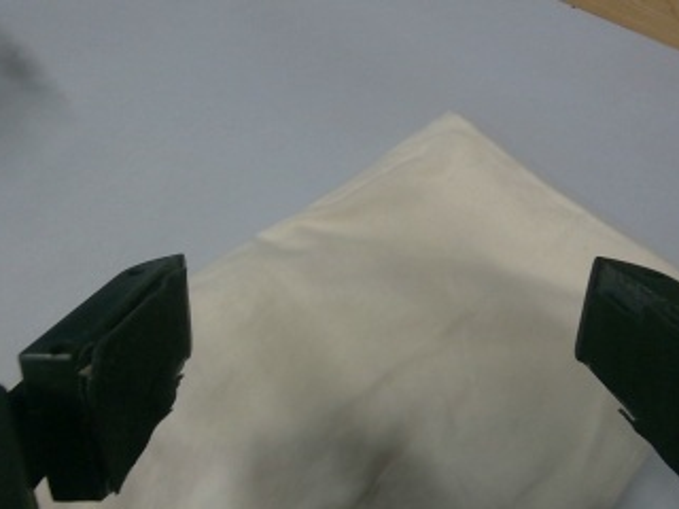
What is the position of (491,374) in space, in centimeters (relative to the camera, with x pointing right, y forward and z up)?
(5.5, 16.7, -4.4)

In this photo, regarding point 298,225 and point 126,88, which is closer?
point 298,225

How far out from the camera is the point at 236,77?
280mm

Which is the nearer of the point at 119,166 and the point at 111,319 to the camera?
the point at 111,319

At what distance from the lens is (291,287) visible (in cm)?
19.3

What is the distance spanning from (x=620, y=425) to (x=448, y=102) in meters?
0.177

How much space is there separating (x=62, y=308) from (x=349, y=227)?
127mm

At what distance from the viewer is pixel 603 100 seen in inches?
9.80

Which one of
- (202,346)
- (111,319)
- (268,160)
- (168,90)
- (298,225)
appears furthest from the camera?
(168,90)

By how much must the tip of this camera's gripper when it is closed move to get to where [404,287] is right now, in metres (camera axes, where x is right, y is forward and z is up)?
(0.018, 0.078, -0.007)

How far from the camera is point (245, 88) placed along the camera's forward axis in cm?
27.3

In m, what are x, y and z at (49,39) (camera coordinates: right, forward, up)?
(-0.205, 0.323, 0.153)

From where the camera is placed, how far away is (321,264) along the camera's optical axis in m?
0.199

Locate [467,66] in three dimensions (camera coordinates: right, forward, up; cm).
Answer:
(7.6, 27.3, 11.1)

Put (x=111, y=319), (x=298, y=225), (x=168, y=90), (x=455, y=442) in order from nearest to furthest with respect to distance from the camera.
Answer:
(x=111, y=319) < (x=455, y=442) < (x=298, y=225) < (x=168, y=90)

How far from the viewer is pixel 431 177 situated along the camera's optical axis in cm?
22.4

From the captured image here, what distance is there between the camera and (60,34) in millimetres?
324

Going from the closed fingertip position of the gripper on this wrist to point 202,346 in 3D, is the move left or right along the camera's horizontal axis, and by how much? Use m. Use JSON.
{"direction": "left", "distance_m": 0.062}

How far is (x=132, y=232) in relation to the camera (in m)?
0.215

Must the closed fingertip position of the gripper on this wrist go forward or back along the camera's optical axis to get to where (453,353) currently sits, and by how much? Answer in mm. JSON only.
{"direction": "forward", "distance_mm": 60}

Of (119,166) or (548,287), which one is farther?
(119,166)

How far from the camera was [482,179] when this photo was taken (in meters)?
0.221

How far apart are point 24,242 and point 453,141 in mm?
215

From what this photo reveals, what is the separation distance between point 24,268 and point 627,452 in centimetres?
25.1

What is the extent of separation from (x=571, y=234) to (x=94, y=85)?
28.4cm

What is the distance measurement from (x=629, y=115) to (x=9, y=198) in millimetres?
324

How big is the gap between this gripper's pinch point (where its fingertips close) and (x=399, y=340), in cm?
7.1
